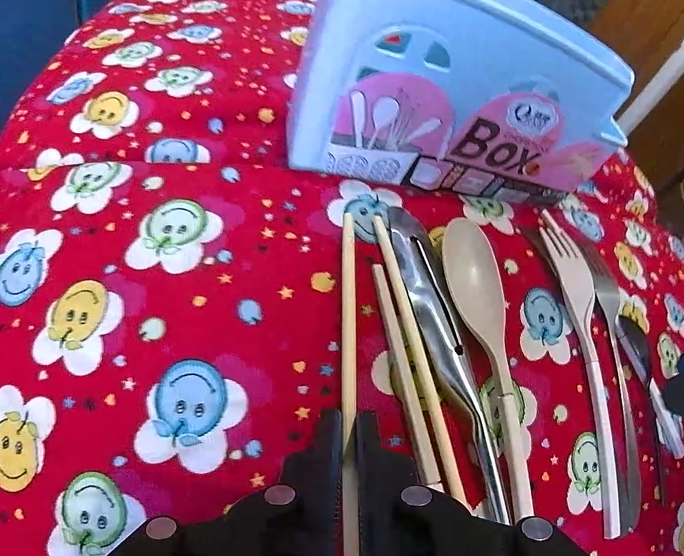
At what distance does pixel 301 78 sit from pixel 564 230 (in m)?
0.175

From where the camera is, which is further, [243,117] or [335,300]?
[243,117]

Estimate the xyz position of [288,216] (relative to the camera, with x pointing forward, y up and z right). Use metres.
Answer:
(0.164, 0.027, -0.023)

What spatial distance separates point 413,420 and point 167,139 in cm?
18.6

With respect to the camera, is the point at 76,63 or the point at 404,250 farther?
the point at 76,63

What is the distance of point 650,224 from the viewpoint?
267 mm

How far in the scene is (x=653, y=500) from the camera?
128mm

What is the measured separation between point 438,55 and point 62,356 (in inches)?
7.10

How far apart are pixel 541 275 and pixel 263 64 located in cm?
21.6

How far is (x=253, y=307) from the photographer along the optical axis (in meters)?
0.137

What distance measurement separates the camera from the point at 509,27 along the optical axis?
0.115 m

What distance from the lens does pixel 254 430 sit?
0.387ft

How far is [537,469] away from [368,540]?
0.344 feet

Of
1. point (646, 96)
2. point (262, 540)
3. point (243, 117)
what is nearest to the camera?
point (262, 540)

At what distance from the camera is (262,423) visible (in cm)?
12.0

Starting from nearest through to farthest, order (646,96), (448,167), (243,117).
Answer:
1. (448,167)
2. (243,117)
3. (646,96)

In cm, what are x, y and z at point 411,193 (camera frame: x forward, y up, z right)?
(19.3, 4.4, 3.6)

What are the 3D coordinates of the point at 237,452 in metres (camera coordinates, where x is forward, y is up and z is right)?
(0.113, -0.056, -0.035)

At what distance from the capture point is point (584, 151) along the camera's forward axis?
0.588 ft

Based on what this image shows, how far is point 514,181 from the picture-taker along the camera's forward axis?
0.200m

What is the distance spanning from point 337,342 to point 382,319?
0.021m

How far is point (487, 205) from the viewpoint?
0.667 feet

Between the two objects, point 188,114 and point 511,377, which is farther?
point 188,114
